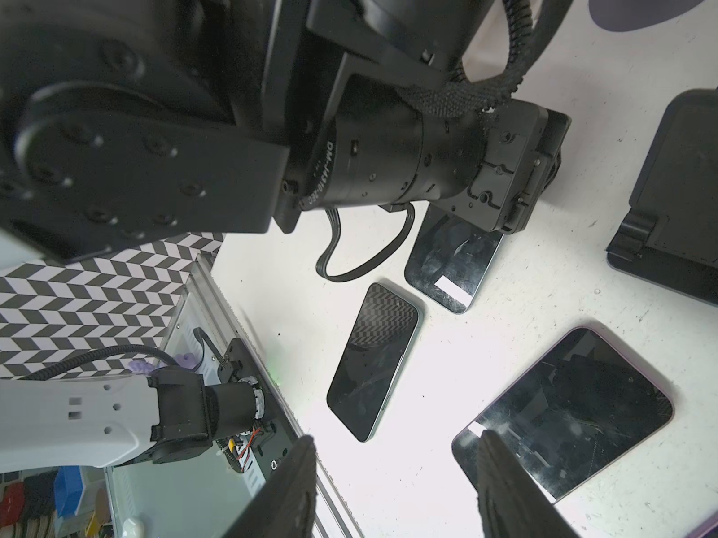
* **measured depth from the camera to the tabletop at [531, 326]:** 222 millimetres
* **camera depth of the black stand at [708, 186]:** 122 millimetres
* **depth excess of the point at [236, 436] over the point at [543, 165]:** 260 millimetres
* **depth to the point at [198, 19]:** 83 millimetres
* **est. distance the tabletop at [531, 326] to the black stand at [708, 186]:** 129 millimetres
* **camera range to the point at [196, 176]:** 88 millimetres
